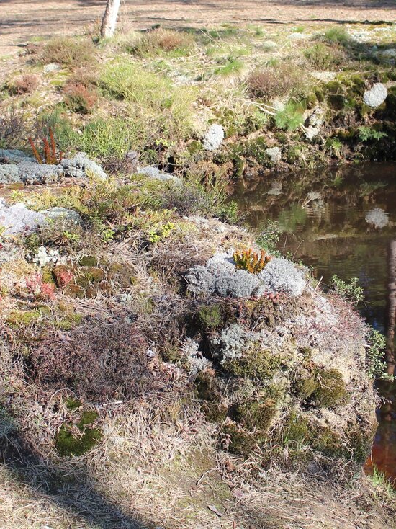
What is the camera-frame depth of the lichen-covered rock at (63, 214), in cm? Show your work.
Edge pixels: (40, 211), (81, 219)
Physical span parallel to the image plane ≈ 38.3 cm
Apparent span = √((81 − 40)² + (219 − 211)²) = 42 px
Focal length ≈ 710 px
Depth = focal length × physical span / apparent span = 710 × 38.3 / 42 = 647.5 cm
